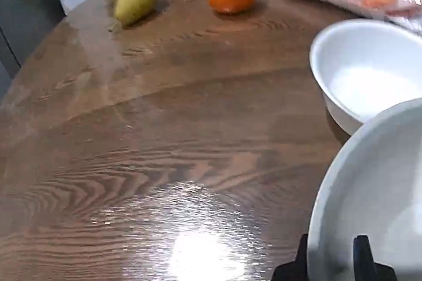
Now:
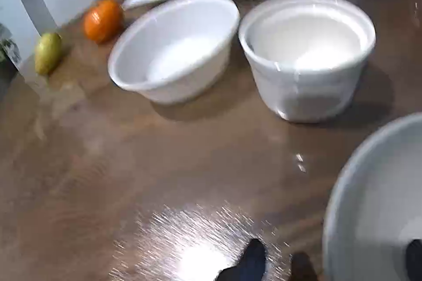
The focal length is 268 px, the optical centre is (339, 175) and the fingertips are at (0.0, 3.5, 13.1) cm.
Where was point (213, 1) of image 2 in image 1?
[420, 42]
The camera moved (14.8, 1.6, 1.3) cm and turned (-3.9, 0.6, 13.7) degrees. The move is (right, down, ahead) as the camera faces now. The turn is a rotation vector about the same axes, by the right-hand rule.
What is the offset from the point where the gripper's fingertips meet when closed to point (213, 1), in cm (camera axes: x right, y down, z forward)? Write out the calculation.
Match in image 1: (420, 42)
Lens distortion: too large to triangulate
Depth by eye ≈ 17.8 cm
Right of the camera ≈ -10.9 cm
Down from the camera ≈ -15.2 cm
From the fingertips = (right, down, depth) − fingertips = (-10.9, -15.2, 17.8) − (0.0, 3.5, 13.1) = (-10.9, -18.7, 4.7) cm
Between the fingers? no
